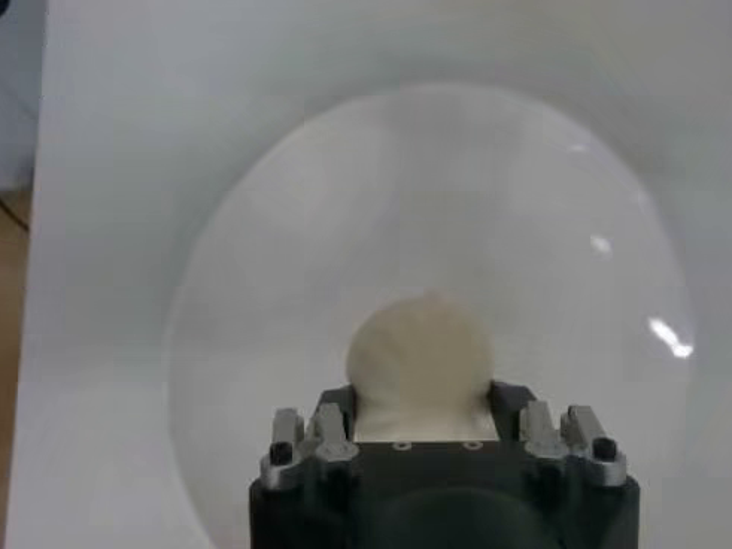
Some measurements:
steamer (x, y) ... Not in the image
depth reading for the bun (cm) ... 22
